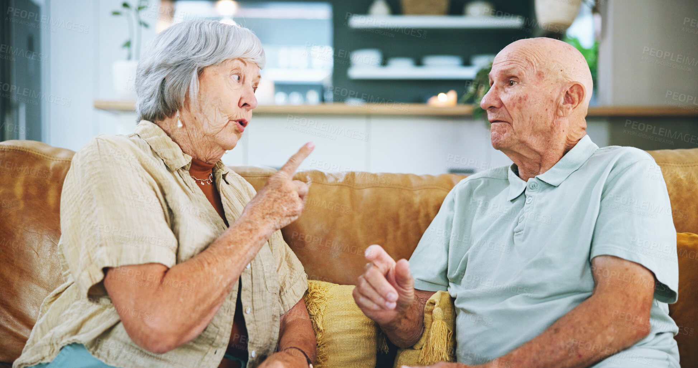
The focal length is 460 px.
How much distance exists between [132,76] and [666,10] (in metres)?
3.31

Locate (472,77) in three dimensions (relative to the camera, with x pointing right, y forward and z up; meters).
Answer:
(1.23, 4.64, 1.07)

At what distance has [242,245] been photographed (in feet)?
2.91

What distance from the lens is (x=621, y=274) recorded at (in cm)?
90

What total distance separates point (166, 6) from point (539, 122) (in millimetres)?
4589

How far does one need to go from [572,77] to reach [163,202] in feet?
3.30

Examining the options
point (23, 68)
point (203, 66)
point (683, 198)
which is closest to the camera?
point (203, 66)

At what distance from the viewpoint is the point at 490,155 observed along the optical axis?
9.86 feet

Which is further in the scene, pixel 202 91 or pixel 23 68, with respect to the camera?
pixel 23 68

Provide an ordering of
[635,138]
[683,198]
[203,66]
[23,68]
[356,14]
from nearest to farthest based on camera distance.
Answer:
[203,66] < [683,198] < [635,138] < [23,68] < [356,14]

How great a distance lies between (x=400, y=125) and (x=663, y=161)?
5.78 ft

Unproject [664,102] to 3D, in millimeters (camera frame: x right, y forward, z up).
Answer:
(1987, 2926, 515)

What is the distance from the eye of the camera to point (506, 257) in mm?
1119

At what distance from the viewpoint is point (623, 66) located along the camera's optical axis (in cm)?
300

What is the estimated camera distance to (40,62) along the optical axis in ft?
13.4

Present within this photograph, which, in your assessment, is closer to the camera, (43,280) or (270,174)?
(43,280)

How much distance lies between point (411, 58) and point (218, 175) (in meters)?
4.24

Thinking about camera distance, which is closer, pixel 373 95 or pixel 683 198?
pixel 683 198

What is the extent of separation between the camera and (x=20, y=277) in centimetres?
124

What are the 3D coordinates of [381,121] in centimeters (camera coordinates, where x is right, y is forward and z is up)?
(22, 304, 41)

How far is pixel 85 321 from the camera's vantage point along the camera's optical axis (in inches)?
36.4

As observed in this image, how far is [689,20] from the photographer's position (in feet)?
9.32

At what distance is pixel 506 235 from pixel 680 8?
2.69m
